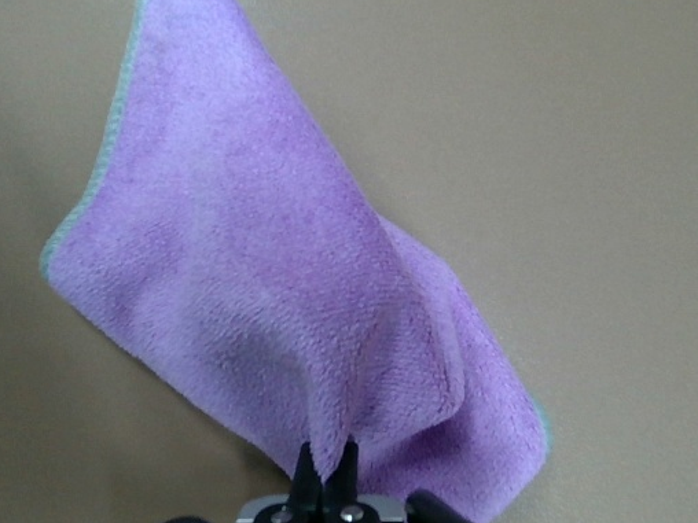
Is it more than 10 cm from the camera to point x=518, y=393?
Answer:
yep
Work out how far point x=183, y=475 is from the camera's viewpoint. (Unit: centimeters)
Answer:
about 18.5 cm
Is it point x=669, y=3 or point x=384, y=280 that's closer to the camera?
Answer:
point x=384, y=280
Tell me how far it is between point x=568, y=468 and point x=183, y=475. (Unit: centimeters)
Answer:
about 13.5 cm
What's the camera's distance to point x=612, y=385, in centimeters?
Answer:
about 18.6 cm
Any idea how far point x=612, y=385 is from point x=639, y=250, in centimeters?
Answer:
about 5.1 cm
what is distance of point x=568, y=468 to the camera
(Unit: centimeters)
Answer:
about 18.2 cm
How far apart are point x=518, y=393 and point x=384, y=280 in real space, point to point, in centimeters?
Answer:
about 6.4 cm
